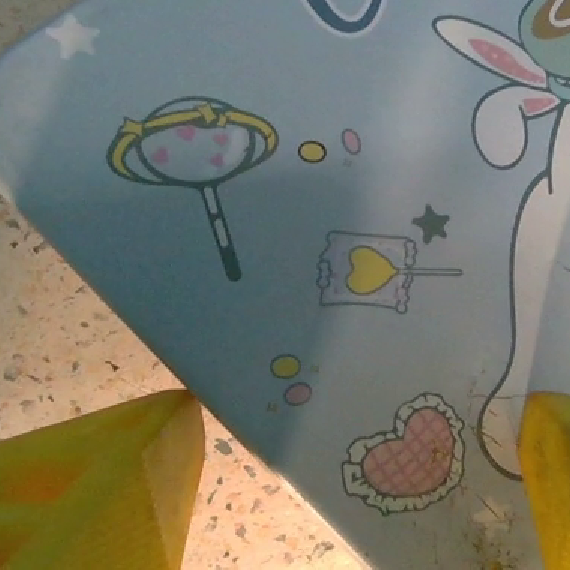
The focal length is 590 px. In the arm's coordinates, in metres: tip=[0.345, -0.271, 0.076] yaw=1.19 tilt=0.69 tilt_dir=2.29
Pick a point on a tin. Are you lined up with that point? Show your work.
Tin: at (323, 90)
Where the gripper would land if lowered vertically: (360, 423)
Offset right in the picture: about -0.010 m
Offset up in the picture: about 0.050 m
Picture right, in the arm's axes = (cos(yaw), sin(yaw)) = (cos(1.19), sin(1.19)) = (0.372, 0.928)
Picture up, in the arm's axes = (-sin(yaw), cos(yaw)) = (-0.928, 0.372)
Move = offset right * picture right + offset up * picture up = -0.010 * (0.372, 0.928) + 0.050 * (-0.928, 0.372) = (-0.050, 0.009) m
Target = tip + move = (0.345, -0.271) + (-0.050, 0.009) = (0.295, -0.262) m
Distance to move = sqrt((-0.050)^2 + 0.009^2) = 0.051 m
Lined up (within 0.02 m)? 0.051 >= 0.02, so no
